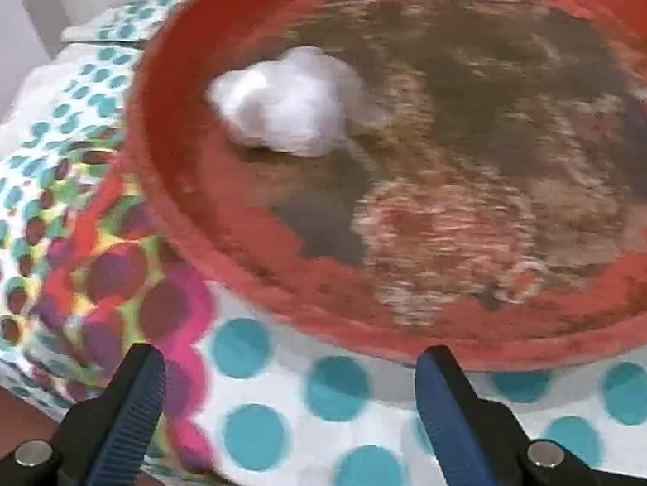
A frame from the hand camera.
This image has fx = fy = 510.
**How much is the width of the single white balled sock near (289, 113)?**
65 mm

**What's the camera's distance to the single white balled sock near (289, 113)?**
210 mm

